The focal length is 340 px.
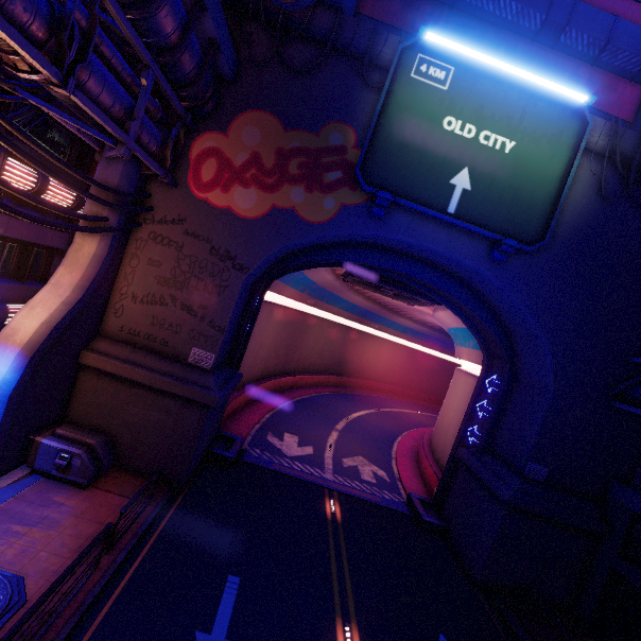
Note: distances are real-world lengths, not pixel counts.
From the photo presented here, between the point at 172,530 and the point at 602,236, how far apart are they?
19257 millimetres

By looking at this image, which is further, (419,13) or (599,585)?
(419,13)

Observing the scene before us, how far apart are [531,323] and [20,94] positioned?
57.0 feet

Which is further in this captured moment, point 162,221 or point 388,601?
point 162,221

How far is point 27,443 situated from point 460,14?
23.7 m

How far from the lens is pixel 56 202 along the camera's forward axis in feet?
41.4

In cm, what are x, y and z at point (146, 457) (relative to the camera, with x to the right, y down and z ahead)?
(-661, 524, 1289)

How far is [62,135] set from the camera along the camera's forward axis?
519 inches

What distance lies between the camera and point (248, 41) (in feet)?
40.5

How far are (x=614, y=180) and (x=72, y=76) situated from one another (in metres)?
18.0

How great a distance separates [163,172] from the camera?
38.5 feet

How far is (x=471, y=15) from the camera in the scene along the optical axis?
49.5 ft

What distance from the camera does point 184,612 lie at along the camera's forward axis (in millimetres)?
8520

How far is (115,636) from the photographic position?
7.49 meters

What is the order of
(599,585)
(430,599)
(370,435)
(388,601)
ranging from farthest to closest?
(370,435), (599,585), (430,599), (388,601)

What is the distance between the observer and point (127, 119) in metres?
9.56

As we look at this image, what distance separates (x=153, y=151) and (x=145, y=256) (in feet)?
12.3

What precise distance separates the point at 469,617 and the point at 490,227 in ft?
45.8

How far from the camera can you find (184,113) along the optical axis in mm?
11717

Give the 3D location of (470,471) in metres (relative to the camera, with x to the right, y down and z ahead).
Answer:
(7.29, 7.35, 16.34)

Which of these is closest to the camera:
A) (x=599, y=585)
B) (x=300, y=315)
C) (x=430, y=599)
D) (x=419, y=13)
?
(x=430, y=599)

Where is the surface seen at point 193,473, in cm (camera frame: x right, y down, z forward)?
(-535, 648, 1427)

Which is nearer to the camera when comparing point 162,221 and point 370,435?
point 162,221
